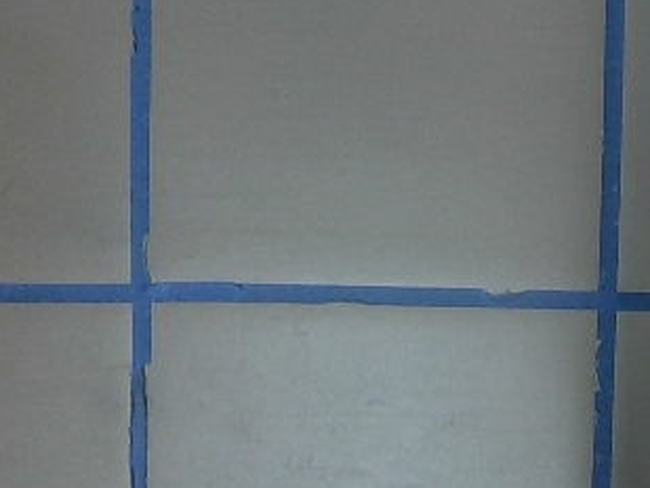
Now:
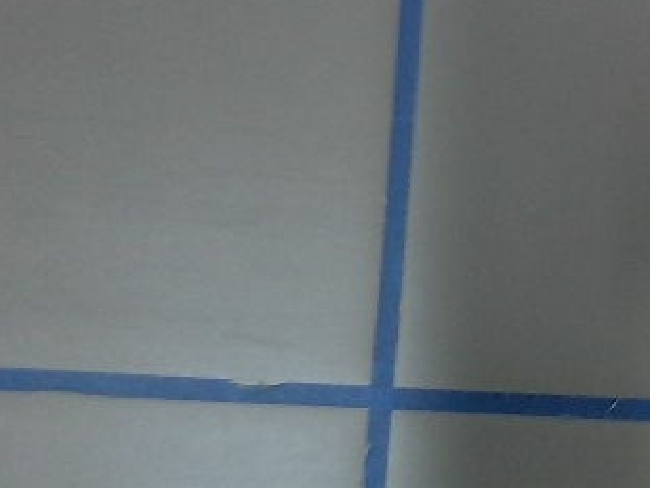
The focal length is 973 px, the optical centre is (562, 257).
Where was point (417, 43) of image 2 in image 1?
[625, 2]
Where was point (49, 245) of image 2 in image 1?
[337, 184]
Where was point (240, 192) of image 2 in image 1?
[487, 133]
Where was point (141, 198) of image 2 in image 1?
[409, 143]
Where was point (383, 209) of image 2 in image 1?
[603, 141]
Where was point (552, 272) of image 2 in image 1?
out of view
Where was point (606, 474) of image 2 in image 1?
out of view
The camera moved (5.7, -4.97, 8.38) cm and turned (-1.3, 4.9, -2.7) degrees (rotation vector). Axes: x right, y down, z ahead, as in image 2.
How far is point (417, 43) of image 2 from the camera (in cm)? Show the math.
In image 1: (625, 2)
Lens distortion: small
Corrected for the turn = (625, 2) rotated by (1.3, -4.9, 2.7) degrees = (554, -20)
Parallax in x = 554 - 417 = 137 px
Pixels from centre = 554 - 562 = -8 px
Depth = (focal length * move right - pixels from centre * move ahead) / parallax = (973 * 5.7 - (-8) * 8.38) / 137 = (5546.1 - (-67.04)) / 137 = 5613.14 / 137 = 41.0 cm
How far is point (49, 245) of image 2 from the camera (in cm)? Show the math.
In image 1: (337, 184)
Lens distortion: small
Corrected for the turn = (337, 184) rotated by (1.3, -4.9, 2.7) degrees = (251, 147)
Parallax in x = 251 - 49 = 202 px
Pixels from centre = 251 - 562 = -311 px
Depth = (focal length * move right - pixels from centre * move ahead) / parallax = (973 * 5.7 - (-311) * 8.38) / 202 = (5546.1 - (-2606.18)) / 202 = 8152.28 / 202 = 40.4 cm
